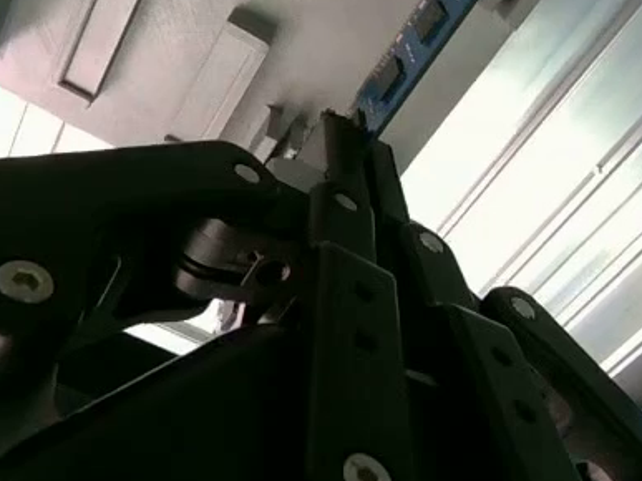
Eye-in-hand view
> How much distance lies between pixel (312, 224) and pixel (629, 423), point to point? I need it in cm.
About 6.0 centimeters apart.
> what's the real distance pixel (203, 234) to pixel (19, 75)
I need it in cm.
I'd say 17.9 centimeters.
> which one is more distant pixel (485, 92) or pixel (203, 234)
Pixel (485, 92), I'd say.
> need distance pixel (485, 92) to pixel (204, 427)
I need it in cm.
About 21.0 centimeters apart.
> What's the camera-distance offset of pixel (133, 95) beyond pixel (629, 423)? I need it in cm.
It's 14.4 centimeters farther away.
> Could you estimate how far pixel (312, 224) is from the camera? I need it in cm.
That's 11.6 centimeters.
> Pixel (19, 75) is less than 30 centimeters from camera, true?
yep
